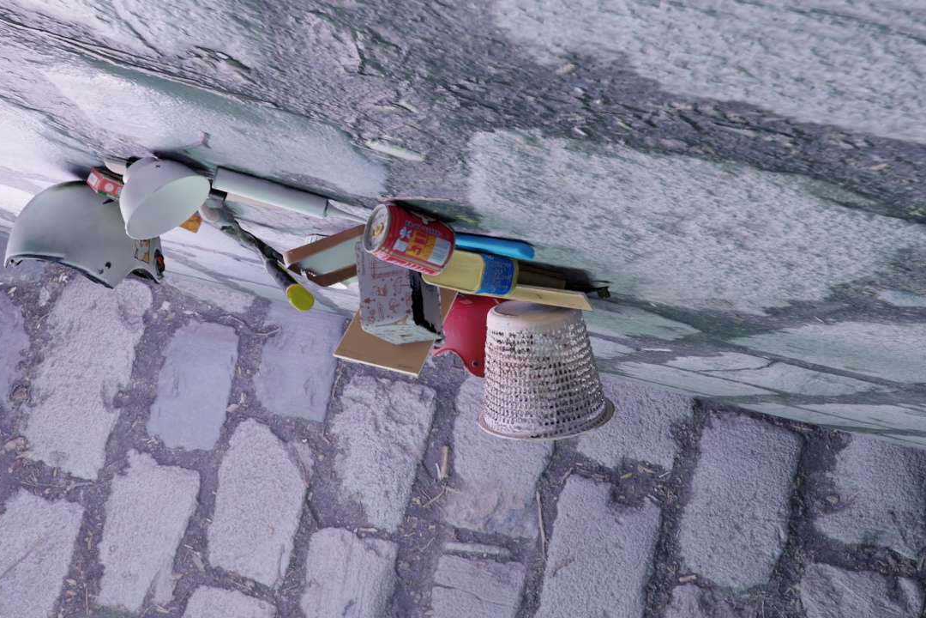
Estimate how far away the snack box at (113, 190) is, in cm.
116.0
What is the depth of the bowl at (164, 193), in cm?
97.4
